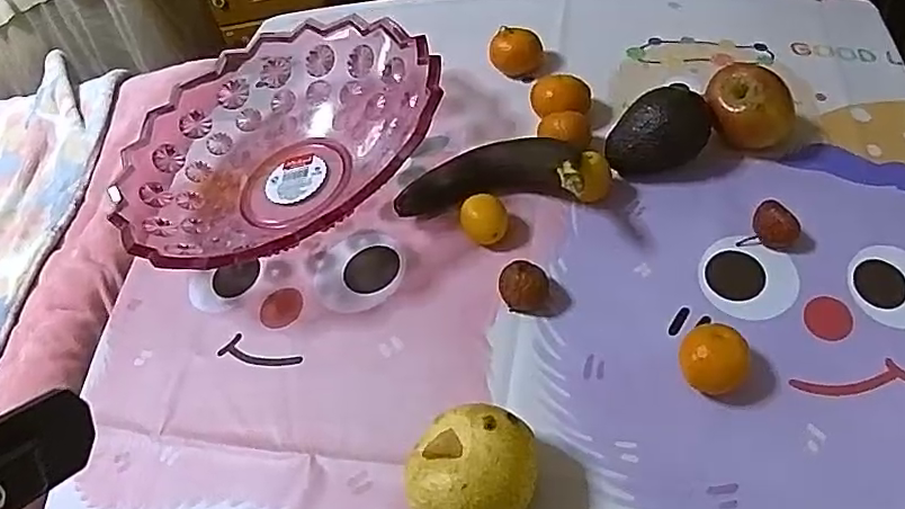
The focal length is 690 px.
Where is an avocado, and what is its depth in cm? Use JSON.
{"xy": [668, 125], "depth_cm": 44.8}
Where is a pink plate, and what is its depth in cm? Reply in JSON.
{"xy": [298, 125], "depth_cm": 55.0}
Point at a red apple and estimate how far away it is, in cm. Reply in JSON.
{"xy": [749, 99], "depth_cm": 44.9}
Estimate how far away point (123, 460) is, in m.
0.415
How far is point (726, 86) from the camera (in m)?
0.456
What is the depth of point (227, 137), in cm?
53.9
